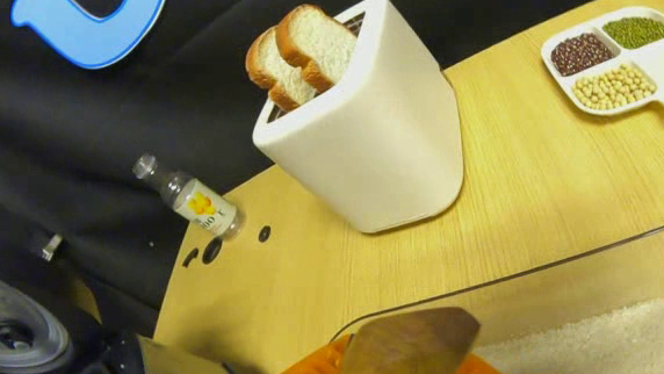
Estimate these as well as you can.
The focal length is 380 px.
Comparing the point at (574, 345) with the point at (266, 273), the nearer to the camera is the point at (574, 345).
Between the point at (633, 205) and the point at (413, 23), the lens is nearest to the point at (633, 205).
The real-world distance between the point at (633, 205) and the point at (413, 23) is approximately forty-three centimetres.
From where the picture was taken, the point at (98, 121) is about sixty-one centimetres away.
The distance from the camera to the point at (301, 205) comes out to forty-nine centimetres.
